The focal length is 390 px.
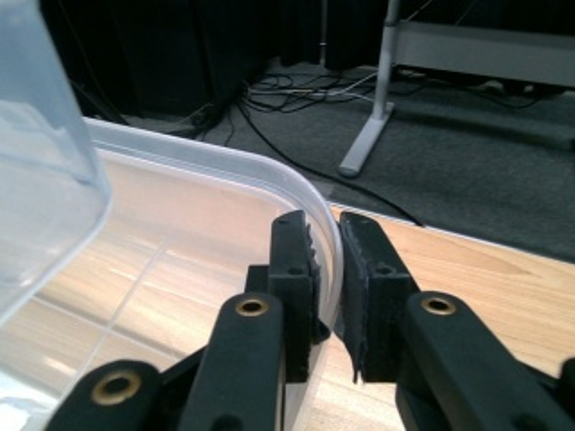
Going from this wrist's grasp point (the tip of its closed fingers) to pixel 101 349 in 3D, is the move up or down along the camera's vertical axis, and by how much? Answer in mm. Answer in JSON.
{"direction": "down", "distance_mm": 69}

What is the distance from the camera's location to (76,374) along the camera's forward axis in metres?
0.214

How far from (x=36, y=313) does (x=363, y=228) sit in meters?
0.234

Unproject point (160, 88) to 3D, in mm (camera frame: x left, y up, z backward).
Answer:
(461, 462, -1422)

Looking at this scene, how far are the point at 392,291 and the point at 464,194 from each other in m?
1.293

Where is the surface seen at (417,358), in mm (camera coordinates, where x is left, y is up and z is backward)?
(-22, -24, -65)

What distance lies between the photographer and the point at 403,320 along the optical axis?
0.236ft

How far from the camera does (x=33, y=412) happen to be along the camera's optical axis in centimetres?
19.9

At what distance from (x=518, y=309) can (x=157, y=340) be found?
21.6 cm

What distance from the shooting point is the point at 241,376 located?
5.4 centimetres

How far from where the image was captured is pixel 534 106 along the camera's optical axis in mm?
1590

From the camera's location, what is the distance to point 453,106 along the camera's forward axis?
1.614 metres

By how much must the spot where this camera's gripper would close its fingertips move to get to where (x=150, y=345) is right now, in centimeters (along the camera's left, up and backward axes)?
(8.9, -6.7, -11.3)

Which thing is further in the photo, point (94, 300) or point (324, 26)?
point (324, 26)

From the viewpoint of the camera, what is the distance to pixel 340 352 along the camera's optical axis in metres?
0.217

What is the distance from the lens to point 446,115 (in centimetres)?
157.4

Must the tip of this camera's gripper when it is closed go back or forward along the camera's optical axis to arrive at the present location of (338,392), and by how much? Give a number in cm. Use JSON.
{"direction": "forward", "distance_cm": 9.0}

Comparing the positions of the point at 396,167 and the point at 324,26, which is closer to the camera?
the point at 396,167

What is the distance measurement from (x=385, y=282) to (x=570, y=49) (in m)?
1.465

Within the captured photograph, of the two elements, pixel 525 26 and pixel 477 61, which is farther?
pixel 525 26

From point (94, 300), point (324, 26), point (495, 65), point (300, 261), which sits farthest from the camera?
point (324, 26)

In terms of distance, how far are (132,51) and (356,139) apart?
2.781 feet

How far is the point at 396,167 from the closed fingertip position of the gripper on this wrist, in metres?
1.301

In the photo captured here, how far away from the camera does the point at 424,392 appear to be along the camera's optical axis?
68 mm

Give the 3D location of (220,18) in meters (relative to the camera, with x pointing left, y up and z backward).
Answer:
(0.244, 0.714, -1.412)

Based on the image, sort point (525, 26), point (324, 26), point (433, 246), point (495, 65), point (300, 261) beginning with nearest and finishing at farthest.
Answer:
1. point (300, 261)
2. point (433, 246)
3. point (495, 65)
4. point (525, 26)
5. point (324, 26)

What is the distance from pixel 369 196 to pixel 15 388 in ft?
3.700
